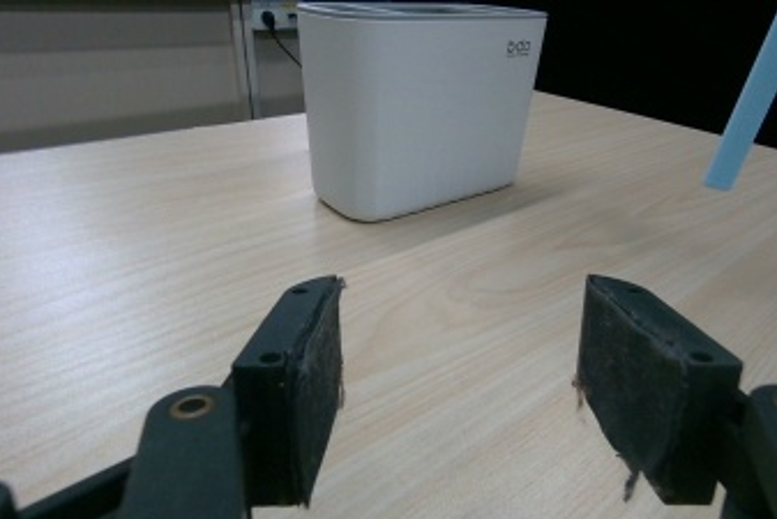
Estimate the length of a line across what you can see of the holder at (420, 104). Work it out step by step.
True size ≈ 14.1 cm
Edge pixels: (305, 113), (526, 113)
Size in pixels = 526 - 305 = 221 px
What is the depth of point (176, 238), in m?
0.27
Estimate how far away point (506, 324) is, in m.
0.22
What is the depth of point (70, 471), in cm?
14.6
